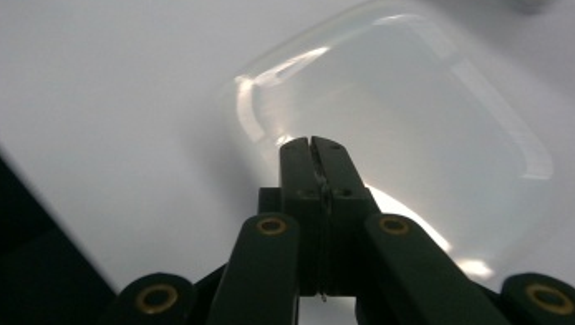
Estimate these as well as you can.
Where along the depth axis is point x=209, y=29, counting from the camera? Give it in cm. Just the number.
24.6

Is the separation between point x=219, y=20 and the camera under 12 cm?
No.

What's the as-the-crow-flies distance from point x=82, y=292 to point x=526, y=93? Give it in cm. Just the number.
30.0

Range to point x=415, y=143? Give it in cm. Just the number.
22.2

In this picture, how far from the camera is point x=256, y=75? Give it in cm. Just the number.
23.6

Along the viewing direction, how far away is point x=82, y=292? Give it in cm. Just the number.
21.2

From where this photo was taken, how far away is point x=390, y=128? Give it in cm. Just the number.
22.5

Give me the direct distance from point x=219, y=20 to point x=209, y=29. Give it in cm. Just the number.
1.0

